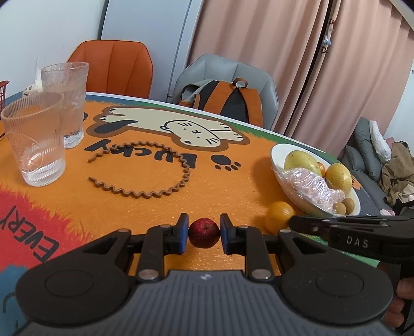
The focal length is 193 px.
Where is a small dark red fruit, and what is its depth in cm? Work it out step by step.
Location: (204, 235)
Edge pixels: (204, 217), (204, 249)
Size in pixels = 249 - 217 = 32 px
True size ≈ 2.2 cm
Distance from the camera = focal length × true size / size in pixels = 193 × 2.2 / 32 = 13.3 cm
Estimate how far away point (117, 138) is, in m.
0.30
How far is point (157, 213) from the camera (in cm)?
20.6
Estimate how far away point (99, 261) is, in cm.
6.0
